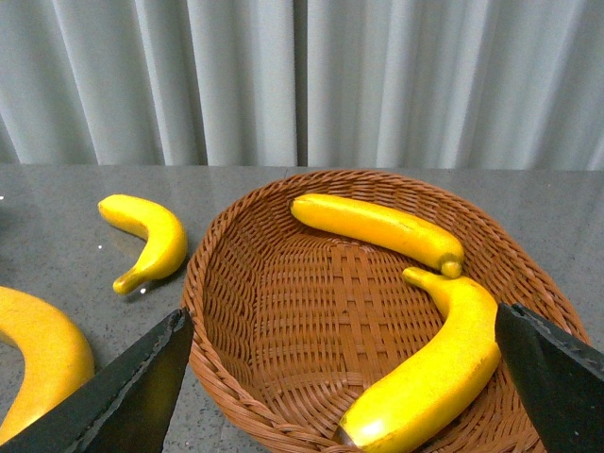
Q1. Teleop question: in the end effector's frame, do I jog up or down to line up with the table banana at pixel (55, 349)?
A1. Down.

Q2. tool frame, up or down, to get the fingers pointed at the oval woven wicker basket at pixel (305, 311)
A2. Down.

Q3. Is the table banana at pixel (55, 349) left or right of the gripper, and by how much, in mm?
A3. Left 172 millimeters.

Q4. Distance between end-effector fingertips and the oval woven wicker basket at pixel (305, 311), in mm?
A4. Approximately 217 millimeters.

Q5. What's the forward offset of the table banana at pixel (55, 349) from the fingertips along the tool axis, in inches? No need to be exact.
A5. Approximately 4 inches.

